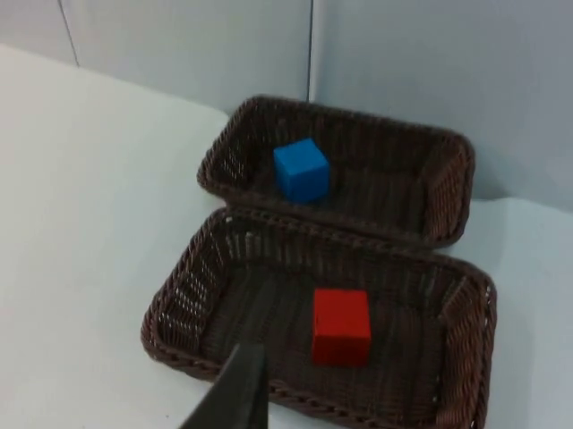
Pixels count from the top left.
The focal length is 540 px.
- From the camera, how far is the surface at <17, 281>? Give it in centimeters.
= 59.1
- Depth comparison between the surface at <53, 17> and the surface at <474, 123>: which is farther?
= surface at <53, 17>
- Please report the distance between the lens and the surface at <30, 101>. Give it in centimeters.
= 82.8
